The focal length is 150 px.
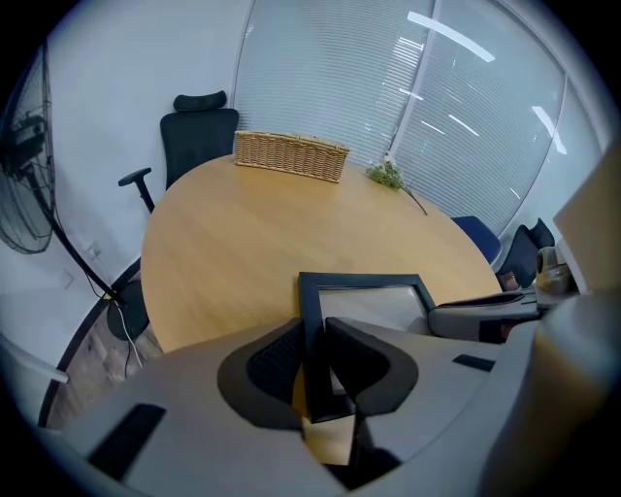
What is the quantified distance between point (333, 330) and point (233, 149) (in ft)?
3.481

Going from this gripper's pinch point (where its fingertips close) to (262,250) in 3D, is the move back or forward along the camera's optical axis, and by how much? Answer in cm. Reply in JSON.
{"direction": "forward", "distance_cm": 4.2}

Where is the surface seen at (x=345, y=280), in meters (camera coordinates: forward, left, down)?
(0.129, -0.032, 0.029)

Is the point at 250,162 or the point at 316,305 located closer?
the point at 316,305

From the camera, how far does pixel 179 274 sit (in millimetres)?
107

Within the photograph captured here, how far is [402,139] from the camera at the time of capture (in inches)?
23.50

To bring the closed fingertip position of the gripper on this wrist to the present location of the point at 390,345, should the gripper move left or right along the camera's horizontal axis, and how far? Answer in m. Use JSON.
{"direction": "right", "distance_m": 0.031}

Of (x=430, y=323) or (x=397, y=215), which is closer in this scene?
(x=430, y=323)

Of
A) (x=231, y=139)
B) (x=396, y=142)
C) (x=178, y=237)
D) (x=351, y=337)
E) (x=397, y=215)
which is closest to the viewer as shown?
(x=351, y=337)

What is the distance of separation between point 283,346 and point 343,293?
70 mm

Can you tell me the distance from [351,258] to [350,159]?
31.47 inches

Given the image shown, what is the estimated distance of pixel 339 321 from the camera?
9.5cm

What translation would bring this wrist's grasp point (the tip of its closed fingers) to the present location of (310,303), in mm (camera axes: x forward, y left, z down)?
(4, 8, -8)

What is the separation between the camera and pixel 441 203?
0.712 m

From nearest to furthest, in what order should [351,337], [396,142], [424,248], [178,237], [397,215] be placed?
1. [351,337]
2. [178,237]
3. [424,248]
4. [397,215]
5. [396,142]

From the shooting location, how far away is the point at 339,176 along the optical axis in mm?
371

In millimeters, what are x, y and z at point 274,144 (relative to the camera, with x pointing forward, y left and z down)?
(311, 91, -256)

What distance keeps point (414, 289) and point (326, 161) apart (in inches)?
13.51

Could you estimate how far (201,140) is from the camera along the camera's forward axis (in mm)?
618

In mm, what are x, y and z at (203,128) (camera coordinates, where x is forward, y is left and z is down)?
(594, 630, -699)

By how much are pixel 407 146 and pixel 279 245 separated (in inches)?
35.19

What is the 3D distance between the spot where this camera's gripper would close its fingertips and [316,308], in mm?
7

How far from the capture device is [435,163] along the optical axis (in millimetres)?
603

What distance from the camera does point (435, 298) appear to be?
153 millimetres

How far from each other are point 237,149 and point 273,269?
1.198 ft

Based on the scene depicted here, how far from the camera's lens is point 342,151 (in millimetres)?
322

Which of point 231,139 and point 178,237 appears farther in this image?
point 231,139
